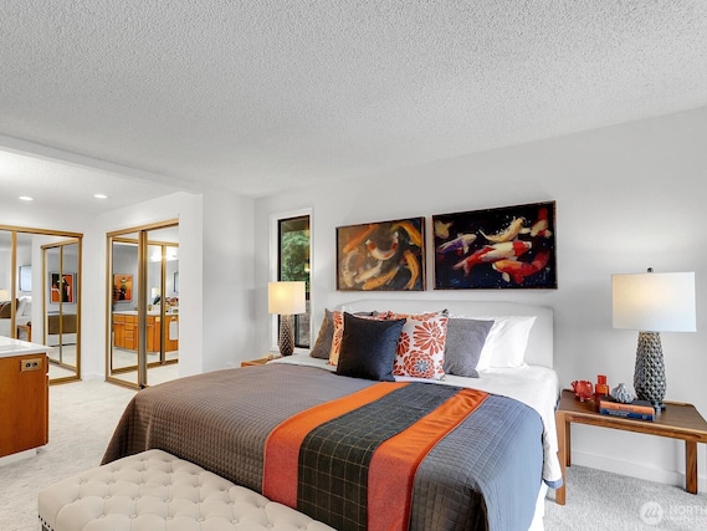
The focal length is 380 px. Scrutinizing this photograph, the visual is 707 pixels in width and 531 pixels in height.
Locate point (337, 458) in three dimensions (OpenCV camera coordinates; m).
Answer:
(-0.06, 0.72, 1.42)

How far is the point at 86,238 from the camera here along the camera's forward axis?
5.67m

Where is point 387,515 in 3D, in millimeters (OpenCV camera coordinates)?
(115, 851, 1295)

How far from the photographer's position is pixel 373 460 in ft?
4.47

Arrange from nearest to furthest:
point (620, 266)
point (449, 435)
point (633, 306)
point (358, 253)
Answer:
point (449, 435) < point (633, 306) < point (620, 266) < point (358, 253)

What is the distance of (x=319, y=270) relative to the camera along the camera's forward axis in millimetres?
4218

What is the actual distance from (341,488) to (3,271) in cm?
562

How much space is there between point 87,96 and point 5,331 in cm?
426

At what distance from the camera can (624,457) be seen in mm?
2601

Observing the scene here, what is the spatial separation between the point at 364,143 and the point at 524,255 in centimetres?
154

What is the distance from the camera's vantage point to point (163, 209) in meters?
4.76

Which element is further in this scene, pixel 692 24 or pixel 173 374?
pixel 173 374

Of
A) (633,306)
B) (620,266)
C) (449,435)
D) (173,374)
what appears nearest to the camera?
(449,435)

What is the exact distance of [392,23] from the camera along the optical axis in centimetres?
165

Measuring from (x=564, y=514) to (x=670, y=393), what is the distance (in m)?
1.11

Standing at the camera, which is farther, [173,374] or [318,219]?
[173,374]

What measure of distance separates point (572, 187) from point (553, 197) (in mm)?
140

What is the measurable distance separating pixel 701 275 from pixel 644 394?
0.88m

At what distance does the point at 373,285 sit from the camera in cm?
378

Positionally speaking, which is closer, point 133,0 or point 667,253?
point 133,0

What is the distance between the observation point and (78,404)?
171 inches

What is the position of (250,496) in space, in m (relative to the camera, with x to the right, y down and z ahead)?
(-0.41, 0.93, 1.53)

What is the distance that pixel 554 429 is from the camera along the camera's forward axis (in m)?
2.14
